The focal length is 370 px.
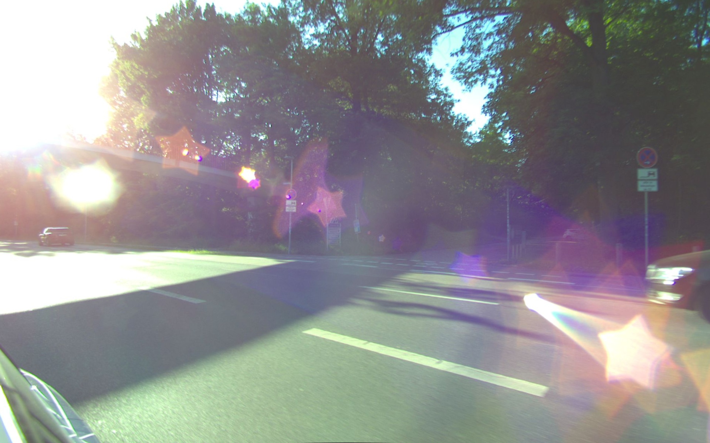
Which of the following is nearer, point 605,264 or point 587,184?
point 605,264

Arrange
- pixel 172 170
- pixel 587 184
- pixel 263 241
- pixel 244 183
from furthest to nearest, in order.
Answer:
pixel 244 183, pixel 263 241, pixel 172 170, pixel 587 184

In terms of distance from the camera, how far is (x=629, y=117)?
37.3ft

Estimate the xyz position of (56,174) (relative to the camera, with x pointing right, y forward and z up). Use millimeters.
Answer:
(-43957, 55379, 6682)

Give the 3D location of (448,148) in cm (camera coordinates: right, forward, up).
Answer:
(1011, 3781, 719)

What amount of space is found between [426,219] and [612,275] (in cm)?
2250

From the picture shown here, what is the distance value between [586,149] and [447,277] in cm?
909

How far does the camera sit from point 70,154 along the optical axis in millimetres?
19379

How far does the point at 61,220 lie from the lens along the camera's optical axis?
193ft

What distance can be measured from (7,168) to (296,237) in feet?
224

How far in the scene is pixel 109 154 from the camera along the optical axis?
20.3 m

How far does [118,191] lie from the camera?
44.4m

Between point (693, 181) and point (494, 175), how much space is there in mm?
48748

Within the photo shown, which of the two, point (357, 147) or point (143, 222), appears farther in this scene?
point (143, 222)

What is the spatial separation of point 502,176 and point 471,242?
57.3ft

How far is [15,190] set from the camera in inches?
2155

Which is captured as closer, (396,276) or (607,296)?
(607,296)

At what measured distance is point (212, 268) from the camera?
13110mm

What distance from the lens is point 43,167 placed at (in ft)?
191

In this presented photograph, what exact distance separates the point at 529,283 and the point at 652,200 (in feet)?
55.7

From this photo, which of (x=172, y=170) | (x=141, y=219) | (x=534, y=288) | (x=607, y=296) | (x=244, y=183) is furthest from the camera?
(x=141, y=219)

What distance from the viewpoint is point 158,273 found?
1209 cm

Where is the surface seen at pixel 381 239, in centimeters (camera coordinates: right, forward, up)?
(216, 2522, -129)
